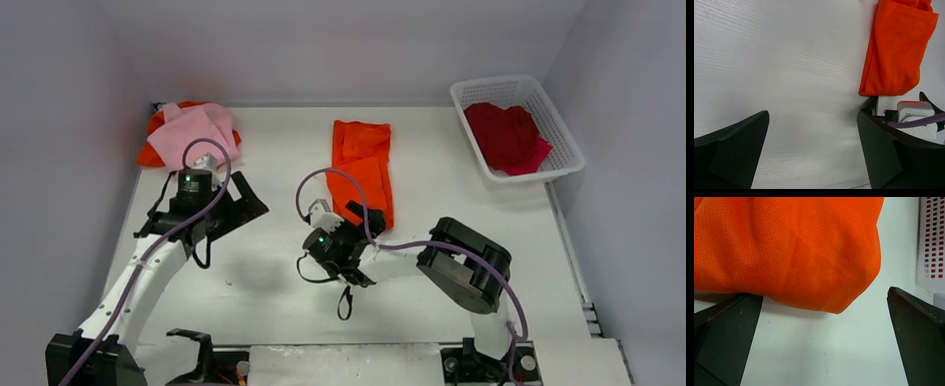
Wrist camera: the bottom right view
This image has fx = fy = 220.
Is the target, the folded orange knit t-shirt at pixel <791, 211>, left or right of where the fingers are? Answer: left
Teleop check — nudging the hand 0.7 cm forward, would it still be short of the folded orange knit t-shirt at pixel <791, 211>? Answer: Yep.
